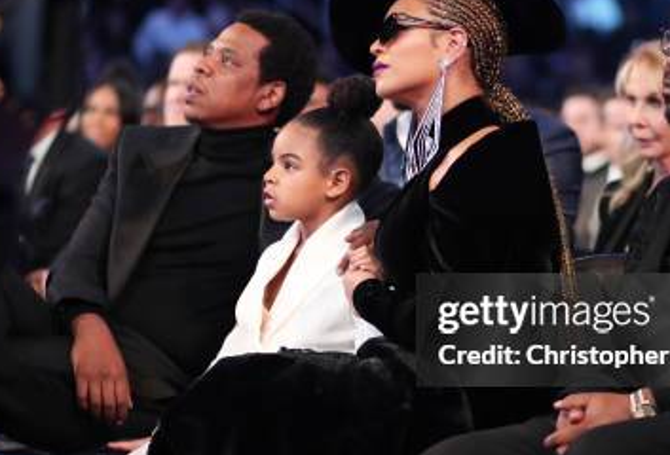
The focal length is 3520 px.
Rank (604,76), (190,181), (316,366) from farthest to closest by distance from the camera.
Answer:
(604,76) → (190,181) → (316,366)

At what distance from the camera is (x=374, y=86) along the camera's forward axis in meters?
9.65

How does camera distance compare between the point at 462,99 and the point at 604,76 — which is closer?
the point at 462,99

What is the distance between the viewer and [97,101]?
55.1 feet

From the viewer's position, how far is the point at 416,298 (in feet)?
27.9

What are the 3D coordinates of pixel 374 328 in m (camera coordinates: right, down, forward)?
(0.10, 0.25, 8.85)

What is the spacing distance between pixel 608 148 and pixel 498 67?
7.54 meters

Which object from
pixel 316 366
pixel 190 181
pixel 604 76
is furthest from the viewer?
pixel 604 76

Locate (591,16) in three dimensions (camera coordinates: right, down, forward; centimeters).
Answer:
(206, -171, 2838)

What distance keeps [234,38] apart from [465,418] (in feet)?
7.15

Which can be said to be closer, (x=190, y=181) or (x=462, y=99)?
(x=462, y=99)

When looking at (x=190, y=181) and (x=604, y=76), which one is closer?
(x=190, y=181)

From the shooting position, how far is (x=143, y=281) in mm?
10373

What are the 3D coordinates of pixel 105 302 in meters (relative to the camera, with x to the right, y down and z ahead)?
(-0.67, 0.22, 10.30)

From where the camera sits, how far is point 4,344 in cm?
958

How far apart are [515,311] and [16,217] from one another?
378 cm

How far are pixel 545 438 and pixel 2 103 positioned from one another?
13.2ft

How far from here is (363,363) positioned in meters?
8.68

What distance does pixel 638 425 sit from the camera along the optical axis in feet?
26.6

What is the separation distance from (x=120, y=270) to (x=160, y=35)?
16.0 metres

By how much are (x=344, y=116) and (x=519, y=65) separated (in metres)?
18.1

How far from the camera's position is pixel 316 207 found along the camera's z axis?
9476mm

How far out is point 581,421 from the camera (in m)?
8.41
